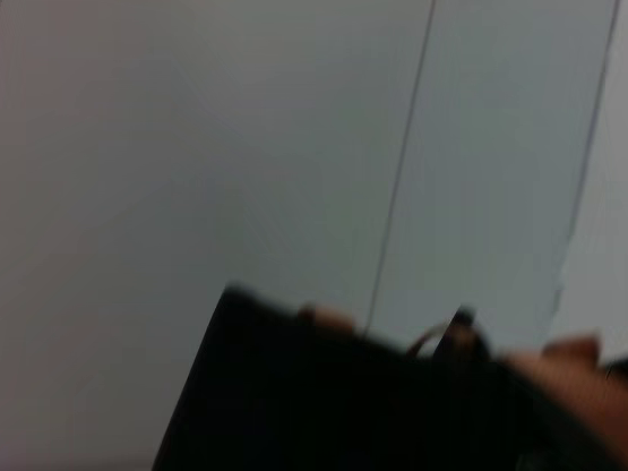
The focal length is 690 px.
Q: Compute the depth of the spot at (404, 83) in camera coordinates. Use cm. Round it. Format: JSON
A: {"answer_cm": 71}
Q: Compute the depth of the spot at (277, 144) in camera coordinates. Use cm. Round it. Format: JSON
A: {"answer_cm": 61}
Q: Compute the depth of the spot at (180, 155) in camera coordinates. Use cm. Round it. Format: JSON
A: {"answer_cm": 55}
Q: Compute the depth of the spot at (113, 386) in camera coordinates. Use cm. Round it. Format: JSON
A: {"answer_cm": 54}
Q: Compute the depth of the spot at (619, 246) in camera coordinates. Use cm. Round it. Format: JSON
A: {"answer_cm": 95}
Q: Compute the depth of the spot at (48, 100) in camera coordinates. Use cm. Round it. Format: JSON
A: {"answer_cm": 48}
